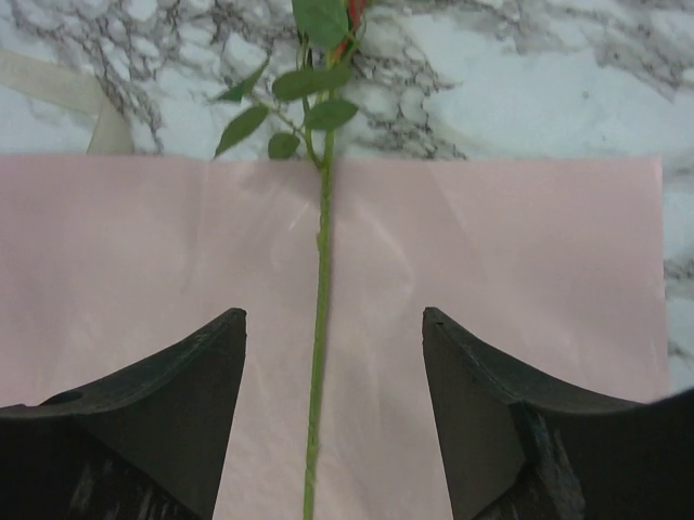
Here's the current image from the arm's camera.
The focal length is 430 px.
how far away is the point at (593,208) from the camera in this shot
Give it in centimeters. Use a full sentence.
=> Looking through the camera, the point at (593,208) is about 24.1 cm away.
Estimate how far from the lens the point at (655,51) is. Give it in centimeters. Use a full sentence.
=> Relative to the camera, the point at (655,51) sits at a depth of 24.5 cm.
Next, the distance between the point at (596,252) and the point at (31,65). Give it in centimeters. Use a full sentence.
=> The distance of the point at (596,252) from the point at (31,65) is about 40.1 cm.
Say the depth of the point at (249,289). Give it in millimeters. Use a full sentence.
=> Seen from the camera, the point at (249,289) lies at a depth of 265 mm.
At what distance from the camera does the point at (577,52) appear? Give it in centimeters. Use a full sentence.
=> Along the camera's viewing axis, the point at (577,52) is 25.1 cm out.
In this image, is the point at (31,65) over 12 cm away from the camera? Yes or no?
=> yes
